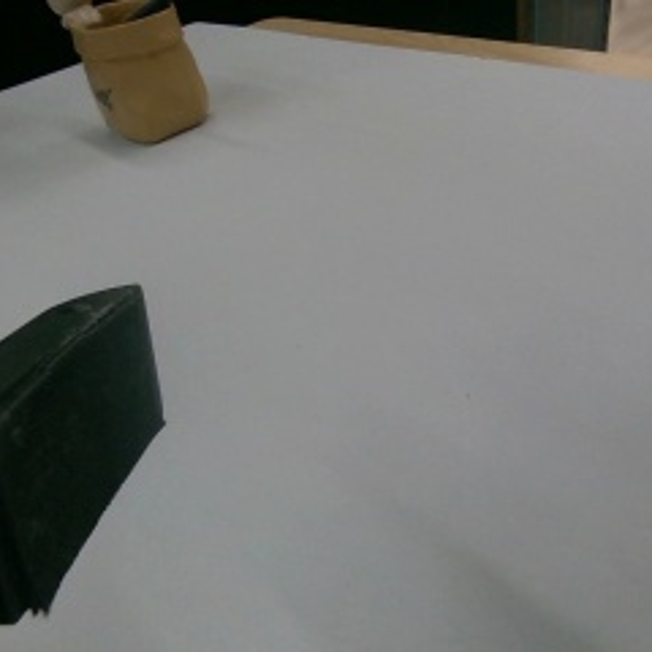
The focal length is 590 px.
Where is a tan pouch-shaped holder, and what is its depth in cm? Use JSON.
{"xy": [145, 80], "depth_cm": 38.6}
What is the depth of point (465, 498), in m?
0.172
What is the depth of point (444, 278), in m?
0.253
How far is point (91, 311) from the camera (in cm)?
8.0
